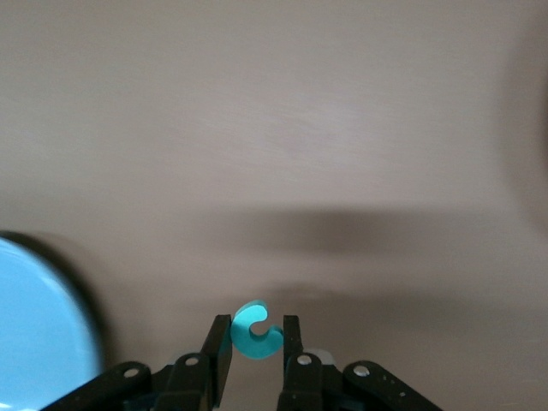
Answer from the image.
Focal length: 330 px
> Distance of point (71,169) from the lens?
It's about 0.246 m away.
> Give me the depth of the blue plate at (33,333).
About 0.258 m.
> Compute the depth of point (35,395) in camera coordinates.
It's roughly 0.262 m from the lens.
